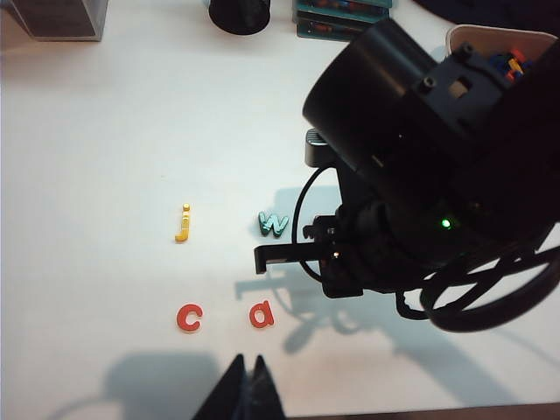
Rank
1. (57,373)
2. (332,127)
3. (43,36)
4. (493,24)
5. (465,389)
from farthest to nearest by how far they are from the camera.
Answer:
(493,24) > (43,36) > (465,389) > (57,373) > (332,127)

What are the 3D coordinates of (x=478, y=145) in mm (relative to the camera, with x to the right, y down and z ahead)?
(70, -24, 146)

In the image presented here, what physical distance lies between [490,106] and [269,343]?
0.287 meters

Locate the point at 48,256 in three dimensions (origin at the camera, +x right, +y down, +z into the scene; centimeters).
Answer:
(-22.7, 4.3, 37.9)

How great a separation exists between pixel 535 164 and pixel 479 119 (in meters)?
0.041

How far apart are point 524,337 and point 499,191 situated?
1.156 feet

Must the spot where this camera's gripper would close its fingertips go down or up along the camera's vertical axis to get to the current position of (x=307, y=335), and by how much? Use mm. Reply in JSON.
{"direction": "down", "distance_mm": 81}

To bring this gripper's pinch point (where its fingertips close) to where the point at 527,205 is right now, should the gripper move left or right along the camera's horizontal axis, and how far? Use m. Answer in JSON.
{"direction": "right", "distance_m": 0.084}

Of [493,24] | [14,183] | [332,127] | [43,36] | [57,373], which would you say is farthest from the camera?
[493,24]

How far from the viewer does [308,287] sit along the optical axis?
0.399 m

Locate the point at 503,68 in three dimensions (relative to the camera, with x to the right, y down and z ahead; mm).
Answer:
(296, -195, 547)

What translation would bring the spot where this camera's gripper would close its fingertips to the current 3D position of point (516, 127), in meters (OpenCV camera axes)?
(0.080, -0.064, 0.028)

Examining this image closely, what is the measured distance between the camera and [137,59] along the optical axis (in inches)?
19.73

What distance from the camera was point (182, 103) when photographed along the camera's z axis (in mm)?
480

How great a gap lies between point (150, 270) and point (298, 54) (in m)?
0.346

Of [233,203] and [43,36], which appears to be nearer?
[233,203]

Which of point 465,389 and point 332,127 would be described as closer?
point 332,127

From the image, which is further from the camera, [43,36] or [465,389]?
[43,36]

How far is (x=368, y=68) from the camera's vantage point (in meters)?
0.163

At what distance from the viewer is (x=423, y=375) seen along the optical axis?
1.235 ft

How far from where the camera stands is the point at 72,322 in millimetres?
357

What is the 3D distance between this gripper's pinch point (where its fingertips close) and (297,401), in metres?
0.289

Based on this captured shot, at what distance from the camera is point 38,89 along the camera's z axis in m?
0.461

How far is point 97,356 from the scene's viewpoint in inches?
13.67

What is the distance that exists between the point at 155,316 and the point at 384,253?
0.782ft

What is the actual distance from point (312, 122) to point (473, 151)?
0.243 ft

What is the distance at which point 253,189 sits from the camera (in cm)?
44.1
